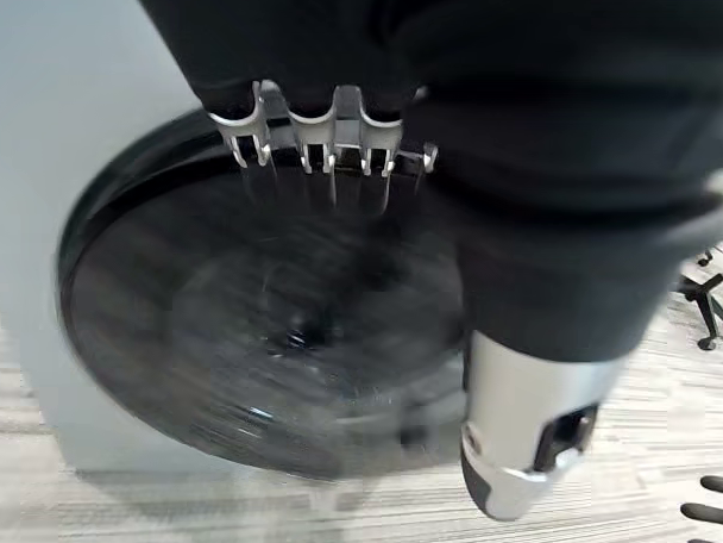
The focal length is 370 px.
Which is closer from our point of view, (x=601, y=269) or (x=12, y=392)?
(x=601, y=269)

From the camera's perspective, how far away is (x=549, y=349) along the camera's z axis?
77 millimetres

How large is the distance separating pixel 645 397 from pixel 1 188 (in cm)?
142.9

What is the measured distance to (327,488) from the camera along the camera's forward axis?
60.3 centimetres

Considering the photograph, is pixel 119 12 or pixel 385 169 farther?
pixel 119 12

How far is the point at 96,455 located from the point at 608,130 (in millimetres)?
696

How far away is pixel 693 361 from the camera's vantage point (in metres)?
1.32

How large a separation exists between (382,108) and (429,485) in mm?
734

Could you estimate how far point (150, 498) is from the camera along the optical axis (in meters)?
0.52

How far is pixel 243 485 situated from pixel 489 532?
0.45 m

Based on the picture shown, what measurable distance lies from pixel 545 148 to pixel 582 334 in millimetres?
42

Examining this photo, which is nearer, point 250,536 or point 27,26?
point 27,26

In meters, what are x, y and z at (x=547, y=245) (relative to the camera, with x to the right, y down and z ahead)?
(0.031, -0.004, 0.062)

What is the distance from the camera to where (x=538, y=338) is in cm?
7.7

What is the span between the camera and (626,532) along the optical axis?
0.75 m

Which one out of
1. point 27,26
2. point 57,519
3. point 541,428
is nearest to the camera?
point 541,428

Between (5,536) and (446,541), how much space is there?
0.63 m

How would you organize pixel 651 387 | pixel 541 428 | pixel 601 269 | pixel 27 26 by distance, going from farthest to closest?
pixel 651 387 > pixel 27 26 > pixel 541 428 > pixel 601 269

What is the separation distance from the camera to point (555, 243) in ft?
0.20

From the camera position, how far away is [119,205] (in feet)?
0.73

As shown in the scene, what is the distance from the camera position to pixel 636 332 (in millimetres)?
77

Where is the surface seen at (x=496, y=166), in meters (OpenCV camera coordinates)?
(0.020, -0.016, 0.057)

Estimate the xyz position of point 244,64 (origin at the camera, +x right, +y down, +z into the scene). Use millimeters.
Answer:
(-20, -34, 65)
